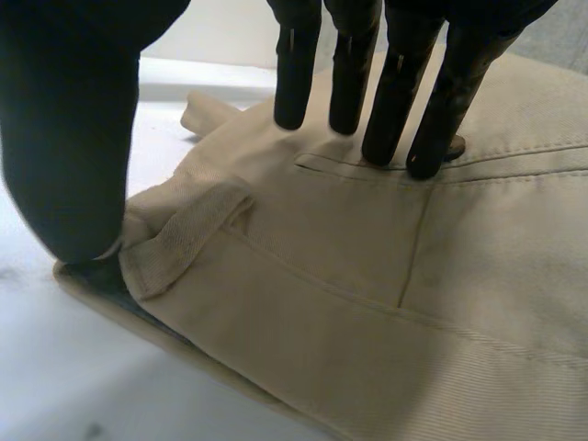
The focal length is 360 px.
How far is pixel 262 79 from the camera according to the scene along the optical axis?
72.0cm

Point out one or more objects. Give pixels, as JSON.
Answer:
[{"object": "cloth", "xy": [368, 275]}]

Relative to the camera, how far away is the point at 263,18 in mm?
770

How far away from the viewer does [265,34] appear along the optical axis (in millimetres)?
790

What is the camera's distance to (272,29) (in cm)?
79.5

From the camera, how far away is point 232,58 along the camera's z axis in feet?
2.51
